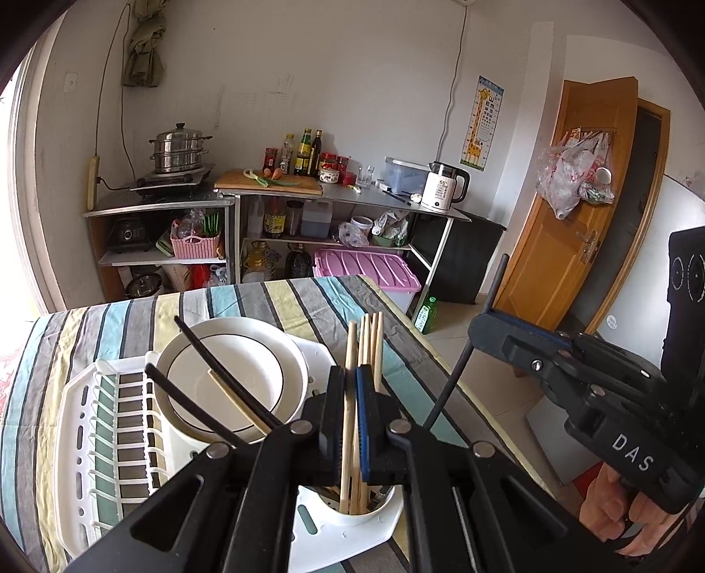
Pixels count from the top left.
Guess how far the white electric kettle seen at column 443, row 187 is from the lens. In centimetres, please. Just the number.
112.9

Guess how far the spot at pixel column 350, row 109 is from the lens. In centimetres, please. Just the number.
118.8

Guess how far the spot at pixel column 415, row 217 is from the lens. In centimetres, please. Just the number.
163.7

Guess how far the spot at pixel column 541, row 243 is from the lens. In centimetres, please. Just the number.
144.5

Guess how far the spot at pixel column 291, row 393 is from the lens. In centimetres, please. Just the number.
23.3

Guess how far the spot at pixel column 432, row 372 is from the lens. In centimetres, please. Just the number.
39.0

